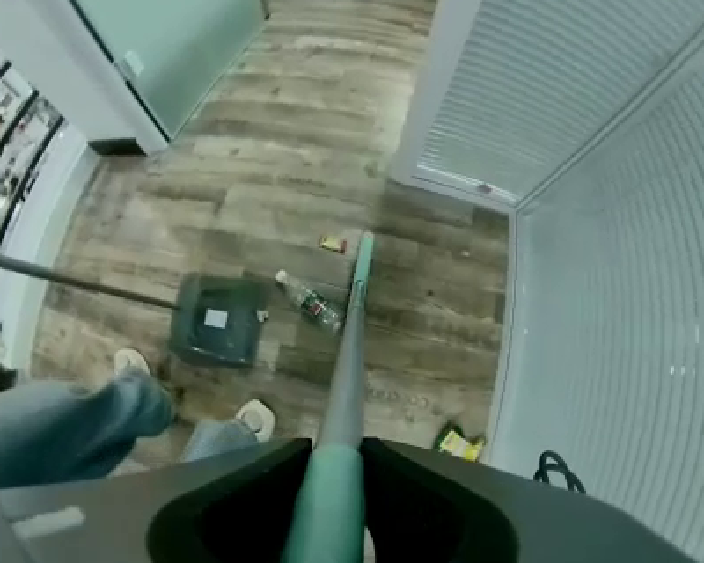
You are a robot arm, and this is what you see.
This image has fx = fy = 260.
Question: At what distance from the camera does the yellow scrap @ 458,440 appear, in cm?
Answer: Around 70.3 cm.

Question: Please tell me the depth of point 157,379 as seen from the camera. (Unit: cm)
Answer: Around 70.1 cm.

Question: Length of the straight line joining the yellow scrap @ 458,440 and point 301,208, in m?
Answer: Around 0.909 m.

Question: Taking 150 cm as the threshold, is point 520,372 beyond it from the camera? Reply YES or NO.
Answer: NO.

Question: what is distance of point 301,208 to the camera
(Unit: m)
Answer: Around 0.894 m.

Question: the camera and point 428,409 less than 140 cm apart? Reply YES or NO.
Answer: YES.

